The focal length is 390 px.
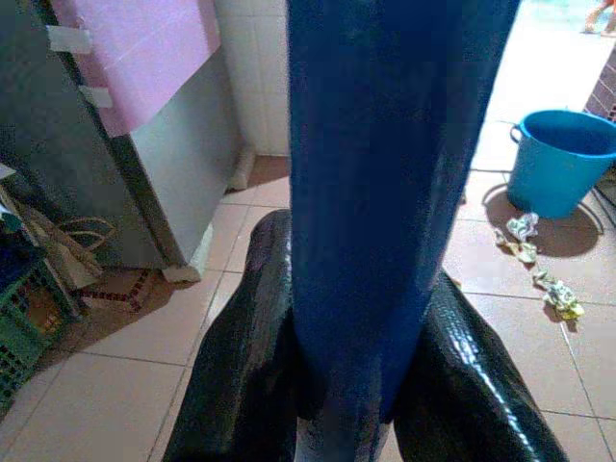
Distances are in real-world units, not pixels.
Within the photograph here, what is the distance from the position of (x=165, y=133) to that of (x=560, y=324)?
1.03 metres

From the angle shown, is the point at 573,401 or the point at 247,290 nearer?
the point at 247,290

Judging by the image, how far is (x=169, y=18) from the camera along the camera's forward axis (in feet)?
2.73

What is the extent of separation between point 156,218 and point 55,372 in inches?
16.56

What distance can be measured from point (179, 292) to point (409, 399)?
1056 mm

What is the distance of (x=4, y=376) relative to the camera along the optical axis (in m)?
0.77

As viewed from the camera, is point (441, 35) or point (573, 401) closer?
point (441, 35)

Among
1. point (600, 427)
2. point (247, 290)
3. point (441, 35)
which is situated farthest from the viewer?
point (600, 427)

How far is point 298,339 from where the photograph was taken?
6.1cm

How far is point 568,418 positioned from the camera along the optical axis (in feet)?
2.62

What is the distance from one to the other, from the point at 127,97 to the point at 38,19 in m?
0.16

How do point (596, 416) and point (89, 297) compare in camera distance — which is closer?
point (596, 416)

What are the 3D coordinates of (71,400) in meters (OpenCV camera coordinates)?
(-0.521, 0.371, 0.843)

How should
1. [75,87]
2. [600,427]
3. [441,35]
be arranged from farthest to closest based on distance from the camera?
1. [600,427]
2. [75,87]
3. [441,35]

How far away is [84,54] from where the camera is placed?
625 millimetres

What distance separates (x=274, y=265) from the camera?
70mm

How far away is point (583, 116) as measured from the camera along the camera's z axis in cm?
118.4

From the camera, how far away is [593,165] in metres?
1.03

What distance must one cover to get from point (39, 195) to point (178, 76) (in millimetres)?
415

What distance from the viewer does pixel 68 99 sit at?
0.69 metres

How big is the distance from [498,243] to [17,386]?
1230 mm

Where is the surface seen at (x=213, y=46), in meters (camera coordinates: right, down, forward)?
(-0.271, -0.503, 1.068)

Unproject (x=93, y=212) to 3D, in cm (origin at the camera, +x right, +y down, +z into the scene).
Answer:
(-49.9, -4.1, 89.1)
